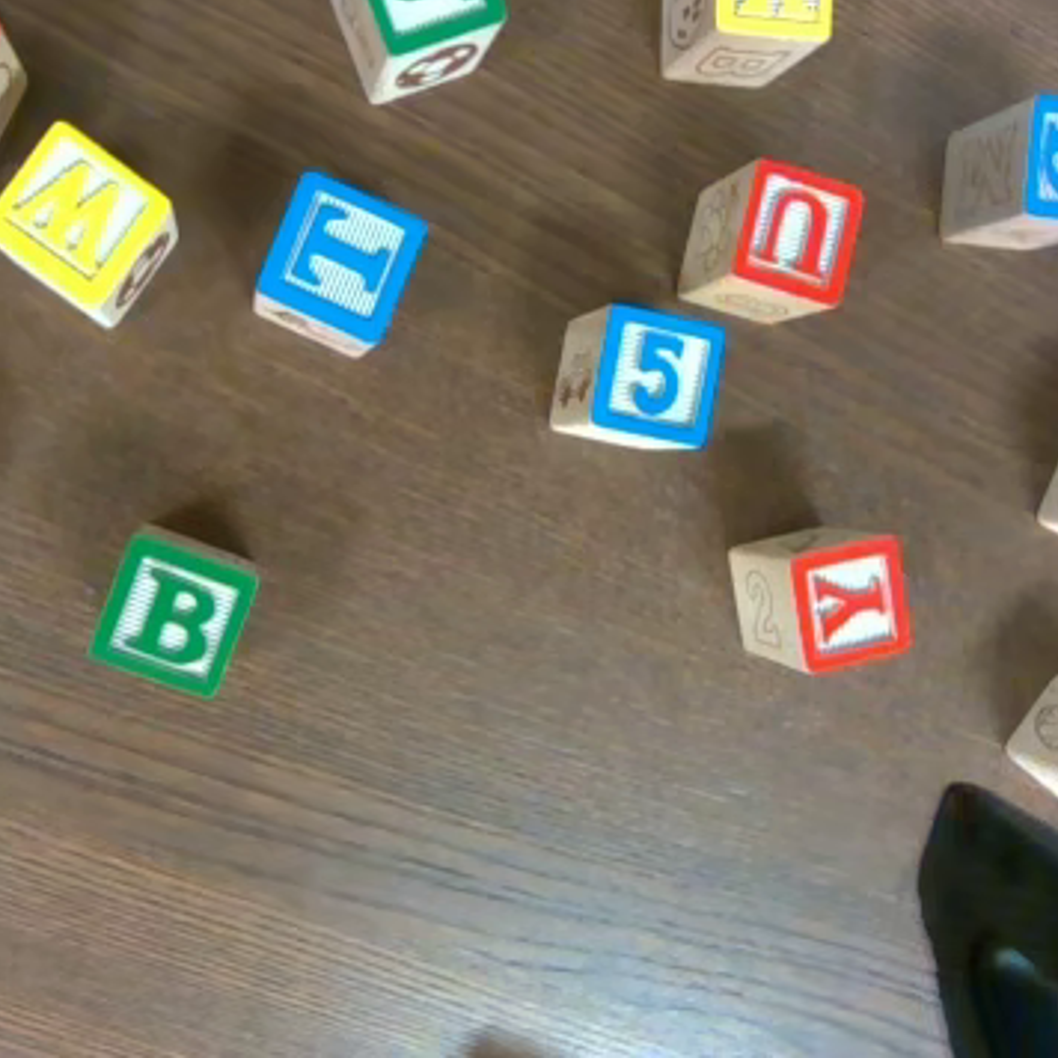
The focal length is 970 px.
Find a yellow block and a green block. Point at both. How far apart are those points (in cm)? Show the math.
Yellow block: pixel (72, 224), depth ≈ 20.8 cm
Green block: pixel (185, 592), depth ≈ 21.7 cm
Offset across the image ≈ 8.4 cm
Depth offset = 21.7 - 20.8 = 0.9 cm
Total distance = sqrt(offset across the image^2 + depth offset^2) = sqrt(8.4^2 + 0.9^2) = 8.4 cm
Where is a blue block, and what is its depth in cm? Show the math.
Position in the image: (349, 242)
Edge pixels: (277, 235), (402, 288)
Apparent size = sqrt((402 - 277)^2 + (288 - 235)^2) = 136 px
Real size ≈ 3.1 cm
Distance from the camera = focal length * real size / apparent size = 970 * 3.1 / 136 = 22.1 cm
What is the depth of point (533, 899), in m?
0.267
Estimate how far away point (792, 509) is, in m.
0.272
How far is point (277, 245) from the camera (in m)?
0.216
